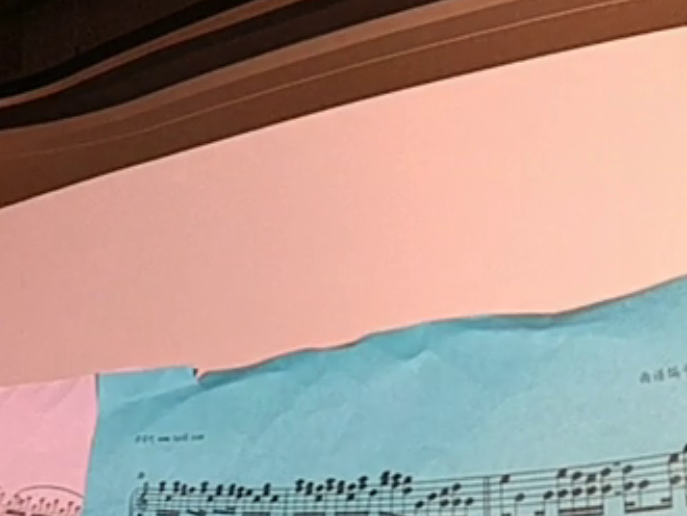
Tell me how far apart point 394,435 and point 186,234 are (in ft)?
1.620

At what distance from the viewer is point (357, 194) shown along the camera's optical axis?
56.3 cm

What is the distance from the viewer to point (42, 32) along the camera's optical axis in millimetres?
2971

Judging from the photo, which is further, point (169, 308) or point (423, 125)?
point (169, 308)

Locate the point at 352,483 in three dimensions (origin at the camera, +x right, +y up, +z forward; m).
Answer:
(0.003, -0.052, 0.159)

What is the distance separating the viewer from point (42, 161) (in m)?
2.906

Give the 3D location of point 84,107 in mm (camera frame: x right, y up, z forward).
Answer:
(-1095, 653, 2831)

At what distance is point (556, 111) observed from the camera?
20.03 inches

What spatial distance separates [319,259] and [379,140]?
10.7 centimetres

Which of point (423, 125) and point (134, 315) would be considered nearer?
point (423, 125)

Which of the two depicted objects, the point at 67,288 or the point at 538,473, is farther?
the point at 67,288

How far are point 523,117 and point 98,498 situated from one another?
1.384ft

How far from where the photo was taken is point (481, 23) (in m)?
2.040

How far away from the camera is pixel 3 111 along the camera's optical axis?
3087 mm

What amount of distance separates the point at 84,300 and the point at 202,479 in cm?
52.5

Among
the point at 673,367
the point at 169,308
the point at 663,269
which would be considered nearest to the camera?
the point at 673,367

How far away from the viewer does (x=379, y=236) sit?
1.803ft

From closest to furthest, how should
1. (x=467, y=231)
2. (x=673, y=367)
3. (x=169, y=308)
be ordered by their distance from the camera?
(x=673, y=367) < (x=467, y=231) < (x=169, y=308)

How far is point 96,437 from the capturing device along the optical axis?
0.216 meters

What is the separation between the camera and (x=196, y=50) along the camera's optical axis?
2497 mm

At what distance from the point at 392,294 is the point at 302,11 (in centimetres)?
198.9

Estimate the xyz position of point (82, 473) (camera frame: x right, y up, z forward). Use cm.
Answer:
(-8.6, -7.2, 21.7)

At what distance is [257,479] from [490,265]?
1.199 feet
